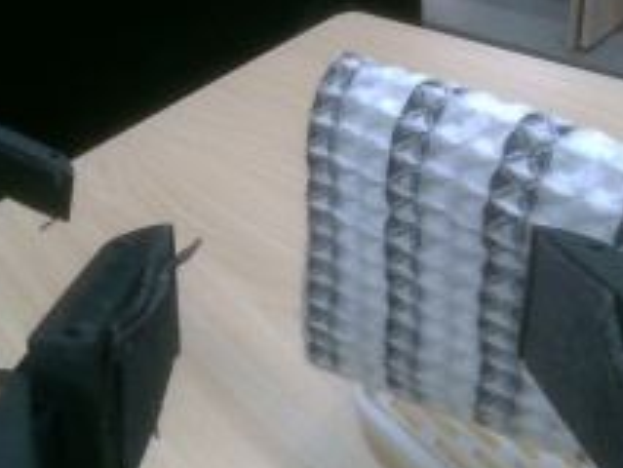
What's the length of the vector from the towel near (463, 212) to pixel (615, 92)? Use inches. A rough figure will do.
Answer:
16 in
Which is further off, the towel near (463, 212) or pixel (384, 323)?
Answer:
Pixel (384, 323)
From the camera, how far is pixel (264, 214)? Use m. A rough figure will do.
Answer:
0.47 m
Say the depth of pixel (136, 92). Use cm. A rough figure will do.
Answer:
126 cm
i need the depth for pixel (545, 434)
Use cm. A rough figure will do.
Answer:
21 cm
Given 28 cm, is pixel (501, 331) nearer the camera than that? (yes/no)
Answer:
Yes
